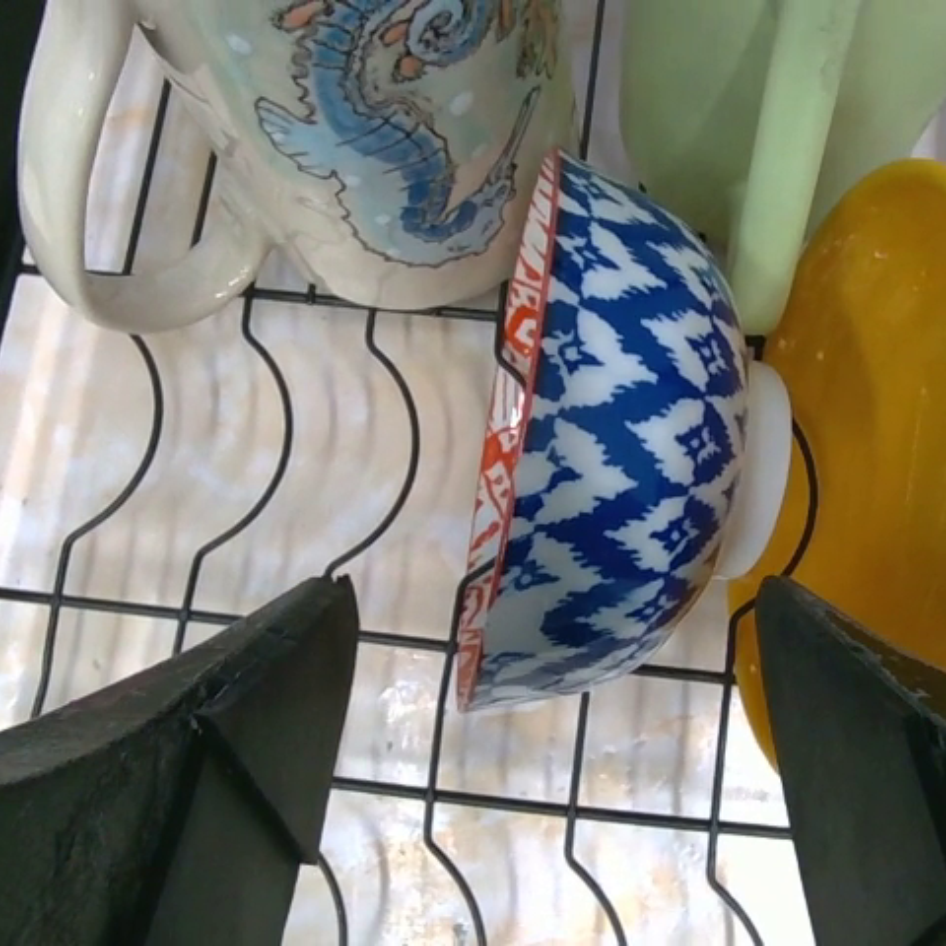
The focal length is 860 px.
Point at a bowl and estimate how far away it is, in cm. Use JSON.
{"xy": [631, 458], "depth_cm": 13.2}
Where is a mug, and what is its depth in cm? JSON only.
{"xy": [377, 107], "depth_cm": 15.3}
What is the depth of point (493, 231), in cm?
20.9
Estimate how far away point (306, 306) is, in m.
0.258
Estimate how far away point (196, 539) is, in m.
0.249
